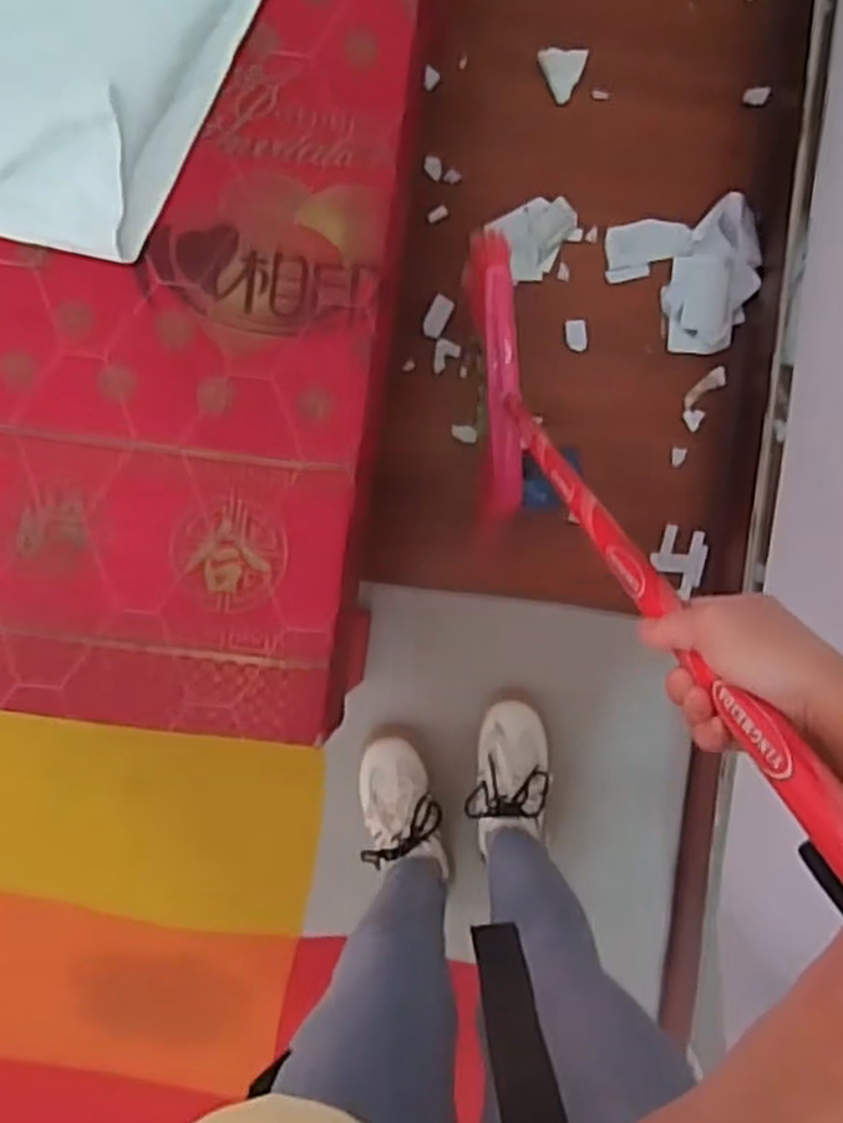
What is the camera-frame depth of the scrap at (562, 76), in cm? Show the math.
Edges: (562, 49), (562, 105)
Actual span across the line of sight: about 7.8 cm
Apparent span = 105 - 49 = 56 px
Focal length: about 860 px
Depth = focal length * actual span / apparent span = 860 * 7.8 / 56 = 119.8 cm
